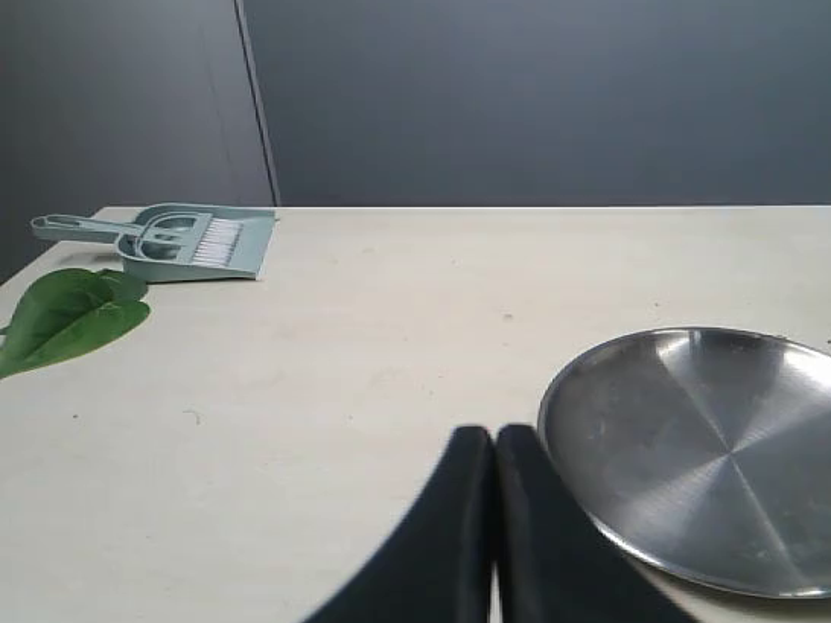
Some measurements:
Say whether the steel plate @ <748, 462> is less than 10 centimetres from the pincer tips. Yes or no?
no
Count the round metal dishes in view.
One
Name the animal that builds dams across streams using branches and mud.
The beaver builds dams across streams using branches and mud.
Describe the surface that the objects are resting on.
They are resting on a pale, cream-coloured tabletop with a few small marks.
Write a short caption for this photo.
Metal plate, dustpan and leaves on a table
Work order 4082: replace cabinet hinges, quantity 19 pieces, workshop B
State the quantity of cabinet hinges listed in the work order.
The work order lists 19 pieces.
